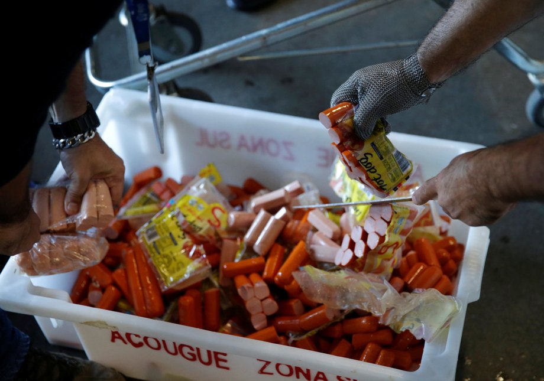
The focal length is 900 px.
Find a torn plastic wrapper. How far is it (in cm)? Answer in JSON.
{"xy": [380, 300], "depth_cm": 143.9}
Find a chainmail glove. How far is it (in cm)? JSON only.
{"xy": [384, 91], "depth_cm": 129.9}
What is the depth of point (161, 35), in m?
2.094
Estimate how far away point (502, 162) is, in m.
1.150
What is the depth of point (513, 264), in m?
1.801
